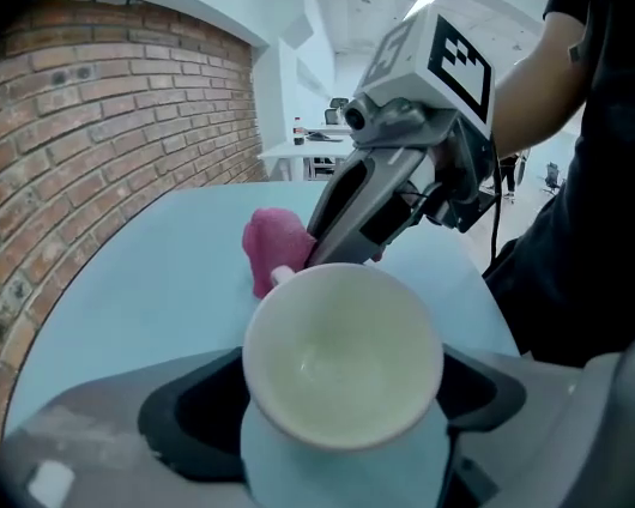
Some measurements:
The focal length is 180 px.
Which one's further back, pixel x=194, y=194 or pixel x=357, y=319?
Farther: pixel x=194, y=194
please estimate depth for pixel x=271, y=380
Roughly 2.9 in from the viewpoint.
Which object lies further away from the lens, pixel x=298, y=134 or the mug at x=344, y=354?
It's pixel x=298, y=134.
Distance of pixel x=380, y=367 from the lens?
Looks like 3.1 in.
